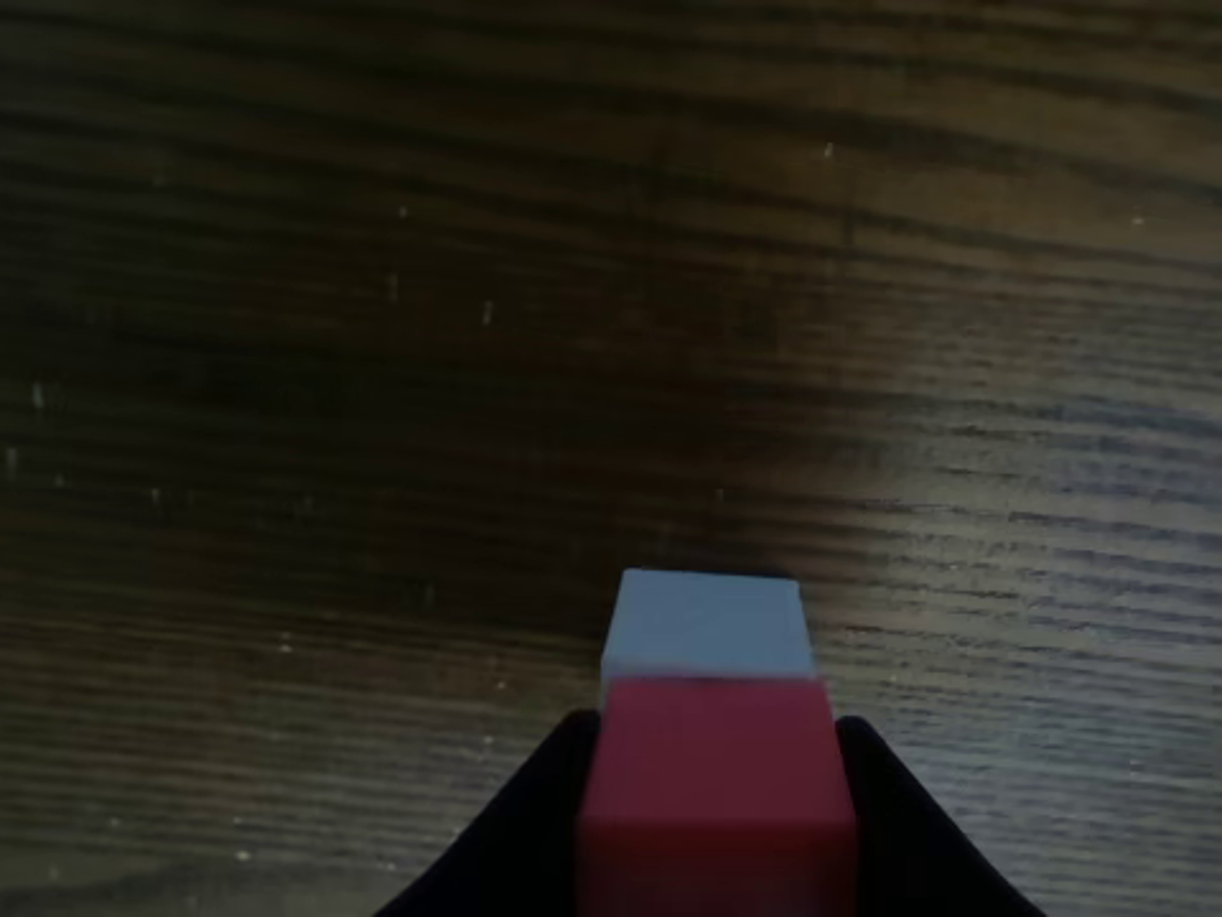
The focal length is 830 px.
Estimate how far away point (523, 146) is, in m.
0.107
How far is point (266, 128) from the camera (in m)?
0.106
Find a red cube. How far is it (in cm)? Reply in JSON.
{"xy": [714, 826], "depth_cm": 7.5}
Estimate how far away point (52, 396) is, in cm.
11.5
